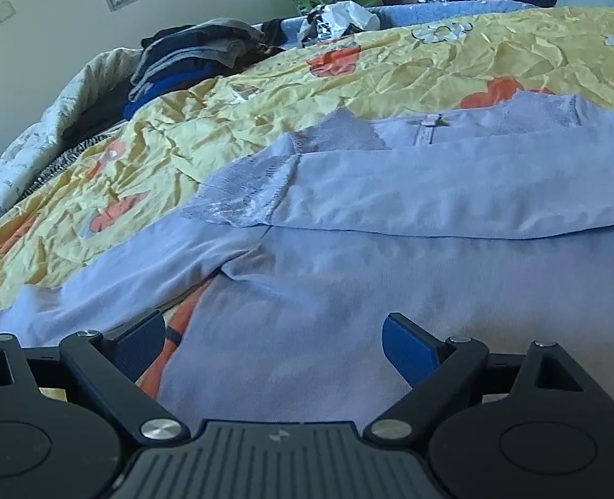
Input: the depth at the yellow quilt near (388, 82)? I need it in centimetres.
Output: 42.1 centimetres
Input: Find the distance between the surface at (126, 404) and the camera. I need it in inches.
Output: 2.4 inches
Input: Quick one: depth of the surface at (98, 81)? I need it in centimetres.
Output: 97.4 centimetres
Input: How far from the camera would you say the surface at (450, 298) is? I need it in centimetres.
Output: 19.0 centimetres
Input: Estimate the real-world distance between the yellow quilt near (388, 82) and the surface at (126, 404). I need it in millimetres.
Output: 442 millimetres
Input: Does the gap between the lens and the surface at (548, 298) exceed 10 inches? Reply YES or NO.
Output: NO
